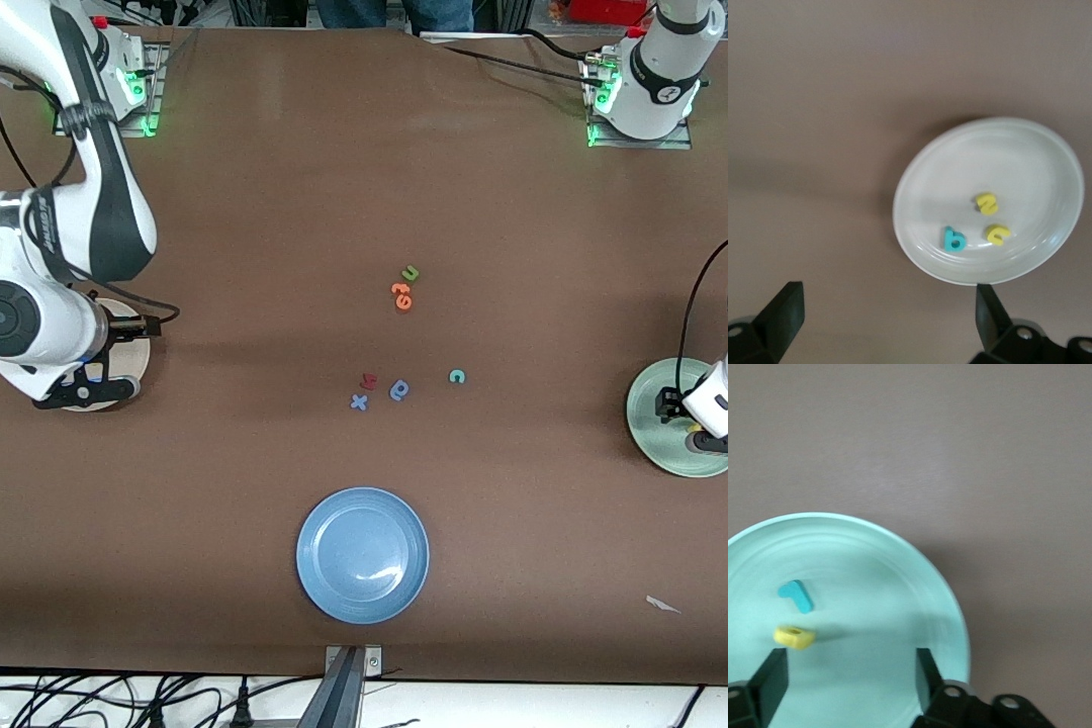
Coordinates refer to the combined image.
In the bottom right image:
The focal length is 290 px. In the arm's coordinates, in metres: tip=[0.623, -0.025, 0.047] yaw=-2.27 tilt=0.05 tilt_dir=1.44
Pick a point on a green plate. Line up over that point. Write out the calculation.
Green plate: pixel (876, 591)
Going straight down, the gripper lands at: (858, 629)
Gap right in the image ~ 0.013 m
Gap up in the image ~ 0.027 m
Image right, in the arm's axes = (cos(yaw), sin(yaw)) = (cos(-2.27), sin(-2.27)) = (-0.644, -0.765)
Image up, in the arm's axes = (-sin(yaw), cos(yaw)) = (0.765, -0.644)
Move = gap right * image right + gap up * image up = 0.013 * (-0.644, -0.765) + 0.027 * (0.765, -0.644) = (0.012, -0.027) m
New position = tip + move = (0.623, -0.025) + (0.012, -0.027) = (0.635, -0.052) m
Length of the move = sqrt(0.012**2 + (-0.027)**2) = 0.030 m
Already lined up (within 0.02 m)? 0.030 >= 0.02, so no
